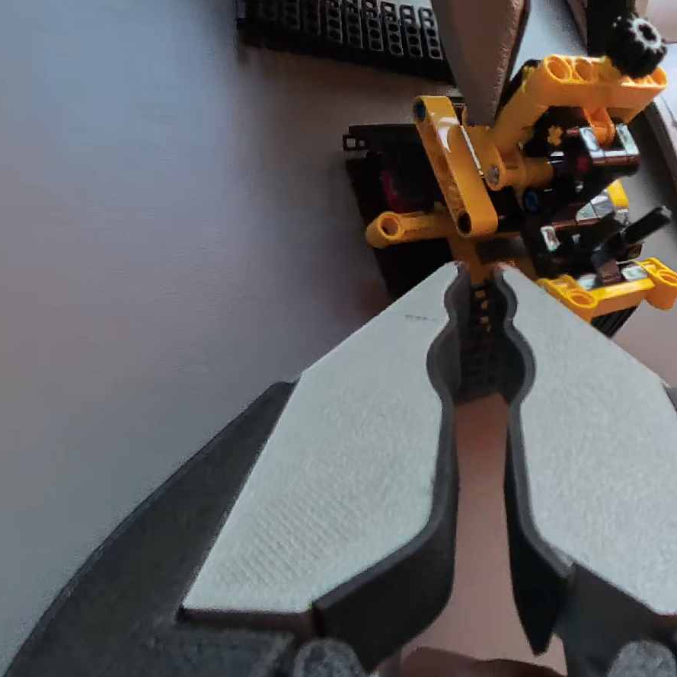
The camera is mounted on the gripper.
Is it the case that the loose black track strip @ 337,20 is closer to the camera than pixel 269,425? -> No
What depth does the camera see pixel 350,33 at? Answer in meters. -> 0.191 meters
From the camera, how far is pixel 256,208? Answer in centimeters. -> 17.7 centimeters
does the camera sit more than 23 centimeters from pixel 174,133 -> No
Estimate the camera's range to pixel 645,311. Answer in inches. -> 7.7 inches
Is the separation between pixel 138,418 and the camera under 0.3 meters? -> Yes
